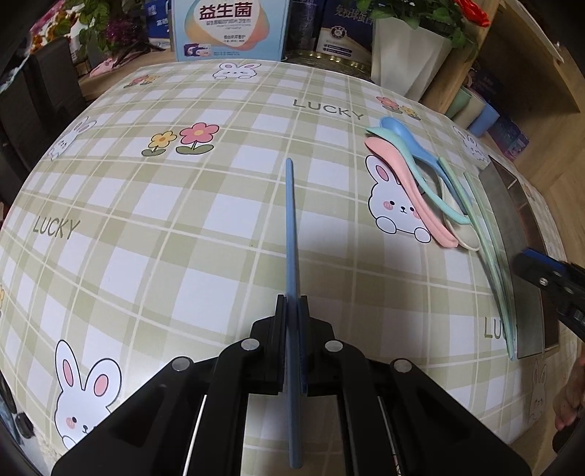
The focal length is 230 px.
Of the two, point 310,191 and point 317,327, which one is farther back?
point 310,191
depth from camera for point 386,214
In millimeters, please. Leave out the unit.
175
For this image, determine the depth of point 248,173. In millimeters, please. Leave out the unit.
175
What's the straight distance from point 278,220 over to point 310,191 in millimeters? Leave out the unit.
39
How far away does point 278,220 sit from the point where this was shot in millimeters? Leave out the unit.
157
